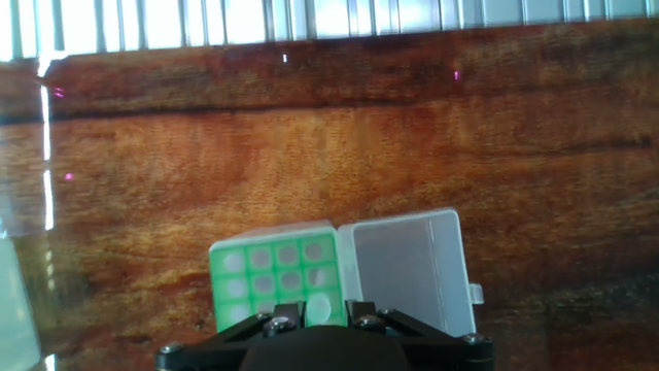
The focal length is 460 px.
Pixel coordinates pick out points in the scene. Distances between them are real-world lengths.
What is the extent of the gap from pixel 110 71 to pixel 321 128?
0.21 metres

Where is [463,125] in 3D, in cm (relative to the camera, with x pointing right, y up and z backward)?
(12.5, 5.3, -44.4)

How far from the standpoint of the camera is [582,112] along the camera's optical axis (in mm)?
445

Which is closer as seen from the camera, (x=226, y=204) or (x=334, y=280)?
(x=334, y=280)

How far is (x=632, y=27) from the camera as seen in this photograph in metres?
0.45

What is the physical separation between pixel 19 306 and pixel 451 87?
1.471ft

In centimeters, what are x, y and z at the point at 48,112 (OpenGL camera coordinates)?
(-26.8, 6.5, -44.2)

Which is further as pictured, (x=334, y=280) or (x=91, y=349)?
(x=91, y=349)

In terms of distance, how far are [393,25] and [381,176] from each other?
0.477ft

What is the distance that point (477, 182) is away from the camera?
17.45 inches

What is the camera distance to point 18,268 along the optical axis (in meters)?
0.43

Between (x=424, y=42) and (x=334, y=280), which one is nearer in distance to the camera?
(x=334, y=280)

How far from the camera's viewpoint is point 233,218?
442 millimetres

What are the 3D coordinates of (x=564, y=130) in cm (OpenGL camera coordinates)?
(22.1, 4.8, -44.4)

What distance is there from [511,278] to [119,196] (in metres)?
0.38

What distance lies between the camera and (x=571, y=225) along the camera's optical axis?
0.44 metres

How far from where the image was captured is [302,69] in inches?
17.48

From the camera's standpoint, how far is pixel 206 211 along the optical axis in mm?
442

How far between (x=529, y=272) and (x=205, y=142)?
1.087 feet

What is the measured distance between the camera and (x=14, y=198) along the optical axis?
441 mm

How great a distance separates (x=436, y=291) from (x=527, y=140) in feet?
0.55
